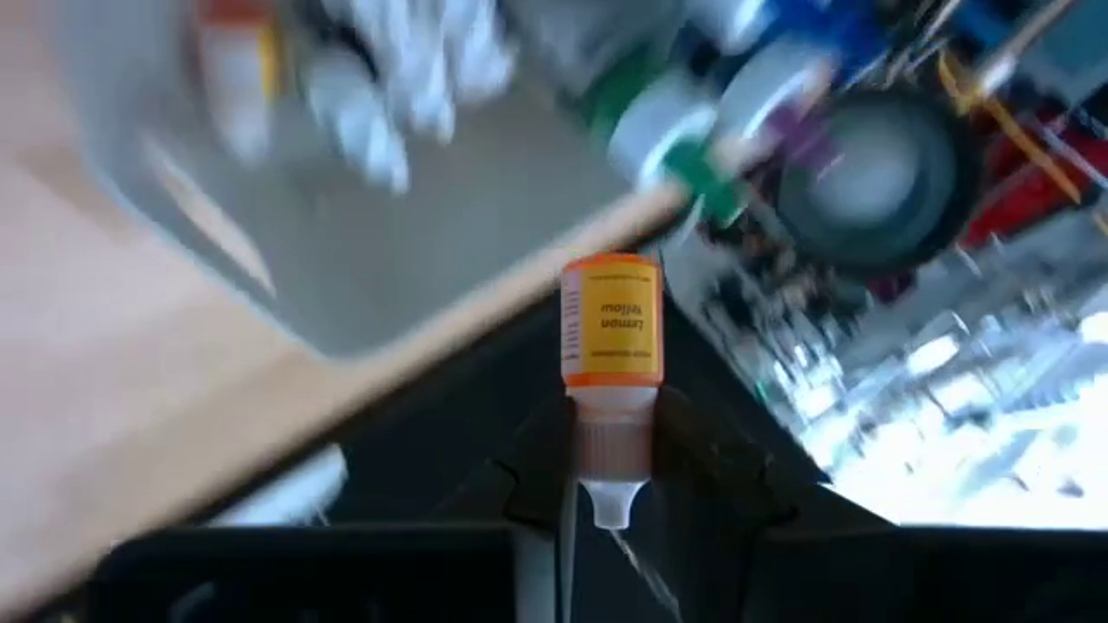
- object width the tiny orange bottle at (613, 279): 1.5 centimetres
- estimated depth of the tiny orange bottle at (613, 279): 9.7 centimetres
